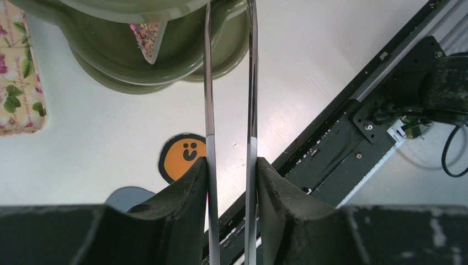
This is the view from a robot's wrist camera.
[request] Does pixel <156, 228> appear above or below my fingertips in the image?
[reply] below
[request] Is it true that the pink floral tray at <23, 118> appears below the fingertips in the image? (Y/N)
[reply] N
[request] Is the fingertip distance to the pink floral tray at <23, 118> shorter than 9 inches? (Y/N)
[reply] N
